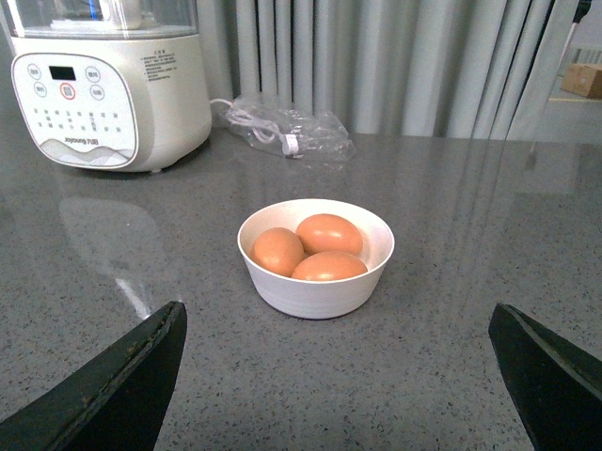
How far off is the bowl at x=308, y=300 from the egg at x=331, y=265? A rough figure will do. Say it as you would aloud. Three centimetres
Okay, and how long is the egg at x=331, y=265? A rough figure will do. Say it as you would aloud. Five centimetres
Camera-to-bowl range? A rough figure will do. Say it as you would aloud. Twenty-five centimetres
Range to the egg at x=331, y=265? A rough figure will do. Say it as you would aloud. Twenty-six centimetres
